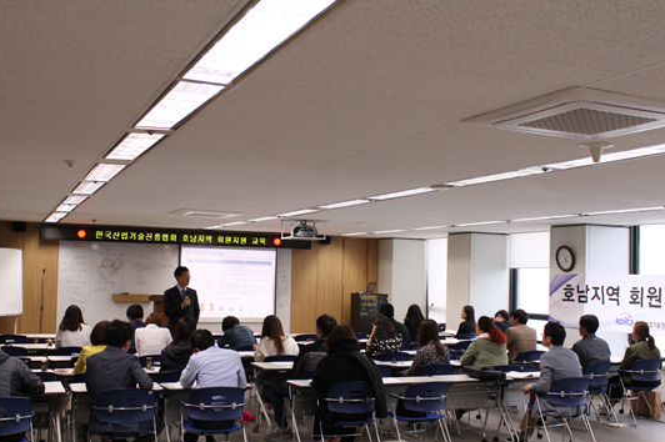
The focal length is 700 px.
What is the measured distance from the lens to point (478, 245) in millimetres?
14771

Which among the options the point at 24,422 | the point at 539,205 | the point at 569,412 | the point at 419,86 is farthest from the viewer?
the point at 539,205

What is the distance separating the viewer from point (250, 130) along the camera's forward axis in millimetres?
4838

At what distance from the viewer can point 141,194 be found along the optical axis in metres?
9.04

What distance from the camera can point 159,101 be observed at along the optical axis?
4.09 metres

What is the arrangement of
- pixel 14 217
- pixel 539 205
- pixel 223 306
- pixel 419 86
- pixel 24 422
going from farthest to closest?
pixel 223 306 > pixel 14 217 > pixel 539 205 > pixel 24 422 > pixel 419 86

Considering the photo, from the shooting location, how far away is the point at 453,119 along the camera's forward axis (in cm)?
432

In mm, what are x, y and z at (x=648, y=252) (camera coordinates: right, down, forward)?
(5522, 559, 12213)

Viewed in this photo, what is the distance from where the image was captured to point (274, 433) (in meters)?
7.81

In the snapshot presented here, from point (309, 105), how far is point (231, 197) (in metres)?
5.26

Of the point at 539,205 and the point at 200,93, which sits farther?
the point at 539,205

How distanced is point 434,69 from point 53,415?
184 inches

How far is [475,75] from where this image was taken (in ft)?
11.0

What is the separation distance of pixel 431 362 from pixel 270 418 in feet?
6.55

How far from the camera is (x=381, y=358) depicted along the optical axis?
8.99 metres

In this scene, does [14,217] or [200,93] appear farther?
[14,217]

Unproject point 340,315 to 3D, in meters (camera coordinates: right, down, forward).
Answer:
(0.21, 2.46, 18.08)

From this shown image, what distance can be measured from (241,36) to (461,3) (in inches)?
38.7

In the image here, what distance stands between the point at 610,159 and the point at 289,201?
16.0 feet

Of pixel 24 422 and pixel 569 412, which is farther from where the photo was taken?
pixel 569 412

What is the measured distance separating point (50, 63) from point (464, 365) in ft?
20.7

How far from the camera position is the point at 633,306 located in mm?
10993

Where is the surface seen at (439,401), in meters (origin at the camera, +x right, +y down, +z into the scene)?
(1.05, 1.77, 6.79)
